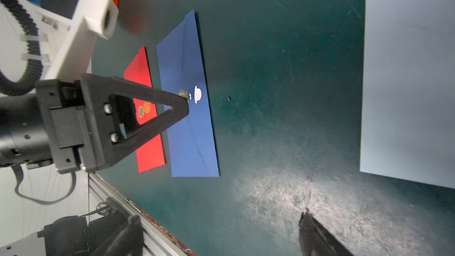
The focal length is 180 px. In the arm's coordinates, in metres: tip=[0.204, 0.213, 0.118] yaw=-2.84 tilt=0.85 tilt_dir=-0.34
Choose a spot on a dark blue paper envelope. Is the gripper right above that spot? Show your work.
Dark blue paper envelope: at (182, 77)
Going straight down, the gripper lands at: (295, 181)
Error right in the image ≈ -0.167 m
Error up in the image ≈ 0.117 m
Image right, in the arm's axes = (cos(yaw), sin(yaw)) = (cos(-2.84), sin(-2.84)) = (-0.955, -0.297)
Image up, in the arm's axes = (-sin(yaw), cos(yaw)) = (0.297, -0.955)
Move = error right · image right + error up · image up = -0.167 · (-0.955, -0.297) + 0.117 · (0.297, -0.955) = (0.194, -0.062) m
Target = tip + move = (0.204, 0.213) + (0.194, -0.062) = (0.398, 0.151) m
Length of the move = √(0.194² + (-0.062)²) = 0.204 m
Lined up (within 0.02 m)? 0.204 ≥ 0.02, so no
